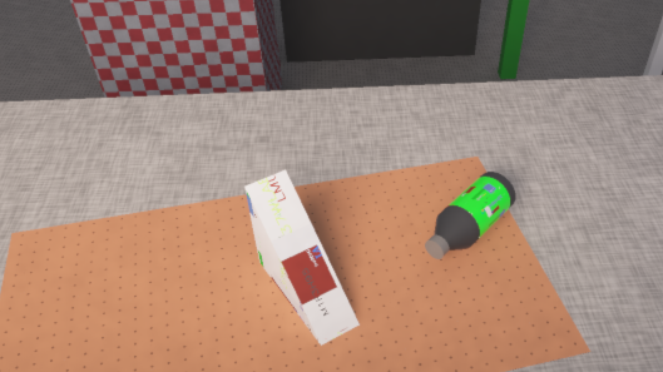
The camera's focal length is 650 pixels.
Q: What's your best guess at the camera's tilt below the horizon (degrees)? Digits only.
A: 41
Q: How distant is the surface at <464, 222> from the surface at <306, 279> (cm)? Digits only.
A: 22.1
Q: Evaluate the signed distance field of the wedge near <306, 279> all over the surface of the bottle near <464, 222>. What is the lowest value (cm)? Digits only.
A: 13.1
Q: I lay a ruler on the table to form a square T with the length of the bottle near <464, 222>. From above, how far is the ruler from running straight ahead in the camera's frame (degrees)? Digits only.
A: 47
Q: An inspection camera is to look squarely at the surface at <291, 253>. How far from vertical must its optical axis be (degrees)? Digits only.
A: 40
